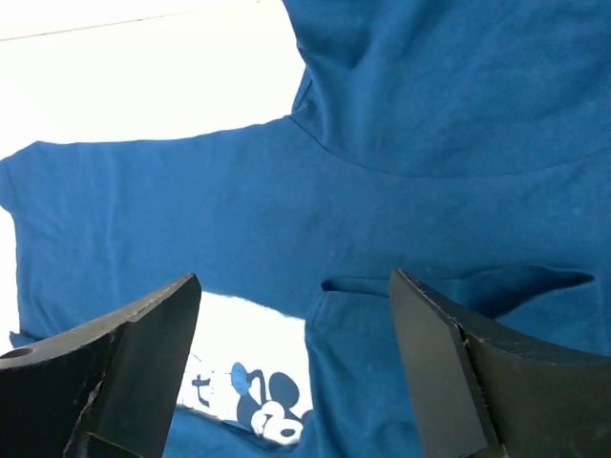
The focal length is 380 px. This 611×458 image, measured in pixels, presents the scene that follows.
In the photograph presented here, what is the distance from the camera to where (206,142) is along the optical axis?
28.4 centimetres

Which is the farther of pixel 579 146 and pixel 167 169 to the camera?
pixel 167 169

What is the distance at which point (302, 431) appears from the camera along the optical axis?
0.810ft

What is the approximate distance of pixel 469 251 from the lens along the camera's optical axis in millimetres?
195

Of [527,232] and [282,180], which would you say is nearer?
[527,232]

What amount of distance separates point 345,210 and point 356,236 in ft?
0.056

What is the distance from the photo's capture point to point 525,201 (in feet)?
0.594

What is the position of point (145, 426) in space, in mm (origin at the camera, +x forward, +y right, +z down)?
(101, -44, 53)

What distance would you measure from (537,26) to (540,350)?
169mm

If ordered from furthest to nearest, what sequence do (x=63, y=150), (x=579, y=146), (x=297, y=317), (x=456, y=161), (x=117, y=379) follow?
1. (x=63, y=150)
2. (x=297, y=317)
3. (x=456, y=161)
4. (x=579, y=146)
5. (x=117, y=379)

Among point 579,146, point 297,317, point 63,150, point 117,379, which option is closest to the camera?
point 117,379

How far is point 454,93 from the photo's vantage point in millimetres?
195

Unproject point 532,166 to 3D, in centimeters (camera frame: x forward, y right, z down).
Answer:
(17.9, 10.8, -3.1)

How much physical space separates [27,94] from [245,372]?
406 mm

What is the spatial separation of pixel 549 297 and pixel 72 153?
1.385ft

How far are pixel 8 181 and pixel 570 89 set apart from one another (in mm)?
534

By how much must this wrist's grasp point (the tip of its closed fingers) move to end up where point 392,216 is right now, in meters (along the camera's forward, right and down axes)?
(0.065, 0.054, -0.028)

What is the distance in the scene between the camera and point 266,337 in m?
0.262

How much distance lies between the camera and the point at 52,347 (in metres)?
0.079

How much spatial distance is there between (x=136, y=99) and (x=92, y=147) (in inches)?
3.04

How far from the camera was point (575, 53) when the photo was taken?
0.552 feet

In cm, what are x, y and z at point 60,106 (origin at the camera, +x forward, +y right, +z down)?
(38.9, -25.8, -13.1)

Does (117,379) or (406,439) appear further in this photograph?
(406,439)

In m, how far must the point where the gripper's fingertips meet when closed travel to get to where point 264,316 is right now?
0.122

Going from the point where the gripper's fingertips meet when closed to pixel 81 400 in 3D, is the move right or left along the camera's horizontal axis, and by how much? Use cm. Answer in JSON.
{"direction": "left", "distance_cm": 3.9}

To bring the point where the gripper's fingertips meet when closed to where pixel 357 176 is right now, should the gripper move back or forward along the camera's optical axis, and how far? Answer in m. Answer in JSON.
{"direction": "forward", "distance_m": 0.075}

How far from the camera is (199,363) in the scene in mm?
296
